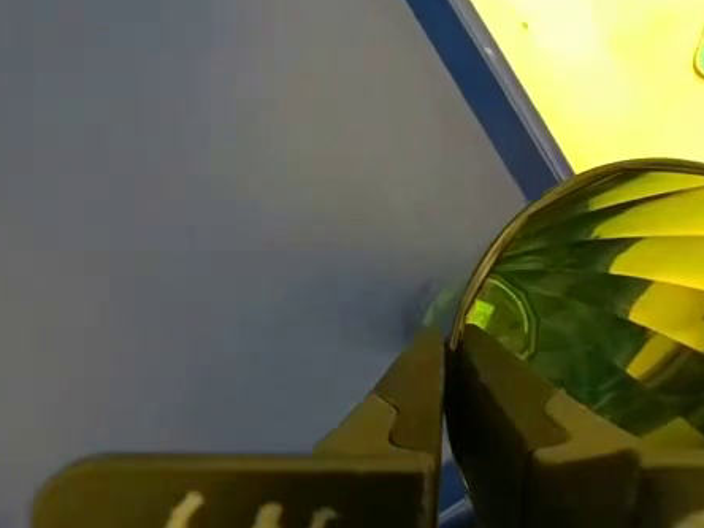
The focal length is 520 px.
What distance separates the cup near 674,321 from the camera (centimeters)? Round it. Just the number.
13

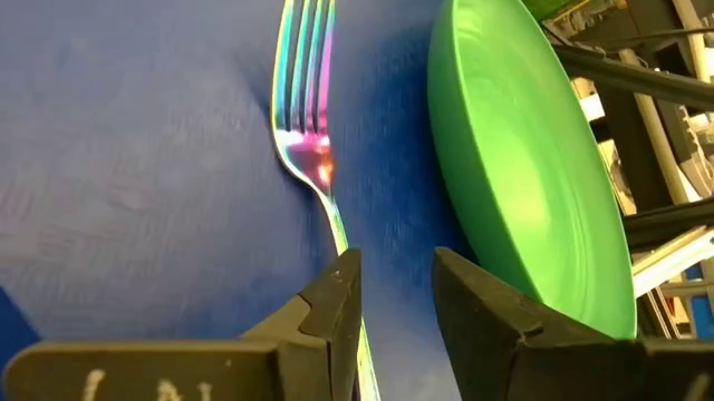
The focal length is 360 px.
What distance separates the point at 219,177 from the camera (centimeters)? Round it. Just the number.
11

